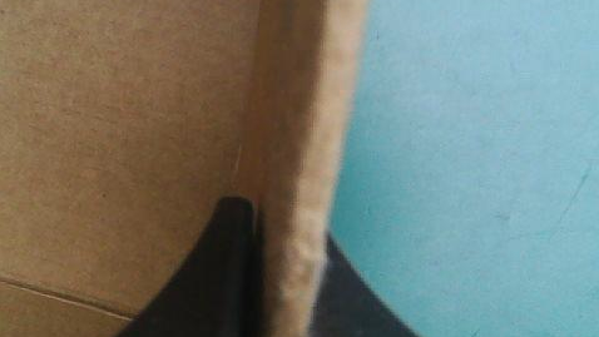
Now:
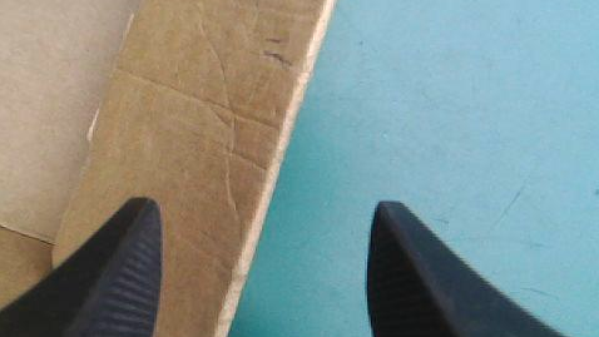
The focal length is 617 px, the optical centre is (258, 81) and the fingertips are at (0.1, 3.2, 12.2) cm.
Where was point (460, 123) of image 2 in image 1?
[502, 108]
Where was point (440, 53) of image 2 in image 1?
[467, 34]
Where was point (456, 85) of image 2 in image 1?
[491, 67]
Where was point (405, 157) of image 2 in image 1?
[447, 151]
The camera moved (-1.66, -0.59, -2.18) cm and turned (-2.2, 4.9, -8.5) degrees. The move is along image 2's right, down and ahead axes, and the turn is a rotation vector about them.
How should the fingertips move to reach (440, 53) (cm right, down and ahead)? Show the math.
In image 1: (467, 34)
Lens distortion: small
Corrected for the turn = (467, 34) rotated by (2.2, -4.9, 8.5) degrees = (417, 39)
Shift in x = 417 - 440 = -23 px
Pixels from centre = 417 - 258 = 159 px
Depth = (focal length * move right - pixels from centre * move ahead) / shift = (617 * (-1.66) - 159 * (-2.18)) / (-23) = (-1024.22 - (-346.62)) / (-23) = -677.6 / (-23) = 29.5 cm
Right of the camera = (x - centre x) * depth / focal length = (440 - 258) * 29.5 / 617 = 8.7 cm
Down from the camera = (y - centre y) * depth / focal length = (53 - 81) * 29.5 / 617 = -1.3 cm
From the fingertips = (right, down, depth) - fingertips = (8.7, -1.3, 29.5) - (0.1, 3.2, 12.2) = (8.6, -4.5, 17.3) cm
Would closing now pinch that exact spot? no
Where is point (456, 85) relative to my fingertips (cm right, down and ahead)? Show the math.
In image 1: (491, 67)
Lens distortion: small
Corrected for the turn = (491, 67) rotated by (2.2, -4.9, 8.5) degrees = (434, 74)
Shift in x = 434 - 456 = -22 px
Pixels from centre = 434 - 258 = 176 px
Depth = (focal length * move right - pixels from centre * move ahead) / shift = (617 * (-1.66) - 176 * (-2.18)) / (-22) = (-1024.22 - (-383.68)) / (-22) = -640.54 / (-22) = 29.1 cm
Right of the camera = (x - centre x) * depth / focal length = (456 - 258) * 29.1 / 617 = 9.3 cm
Down from the camera = (y - centre y) * depth / focal length = (85 - 81) * 29.1 / 617 = 0.2 cm
From the fingertips = (right, down, depth) - fingertips = (9.3, 0.2, 29.1) - (0.1, 3.2, 12.2) = (9.2, -3.0, 16.9) cm
Would closing now pinch that exact spot? no
